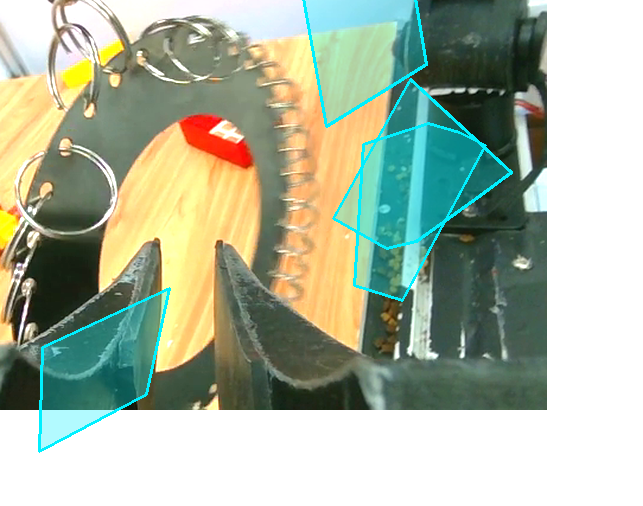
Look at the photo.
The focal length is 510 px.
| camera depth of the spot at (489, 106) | 41.4 centimetres |
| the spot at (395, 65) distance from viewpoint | 59.8 centimetres |
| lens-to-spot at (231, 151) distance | 52.3 centimetres |
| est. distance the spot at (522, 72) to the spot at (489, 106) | 4.3 centimetres |
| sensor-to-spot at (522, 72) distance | 37.4 centimetres |
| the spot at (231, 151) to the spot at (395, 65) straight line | 21.8 centimetres |
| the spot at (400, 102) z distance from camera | 54.7 centimetres |
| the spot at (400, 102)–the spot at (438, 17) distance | 17.7 centimetres |
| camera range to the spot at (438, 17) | 37.3 centimetres |
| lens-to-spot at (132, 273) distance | 11.1 centimetres |
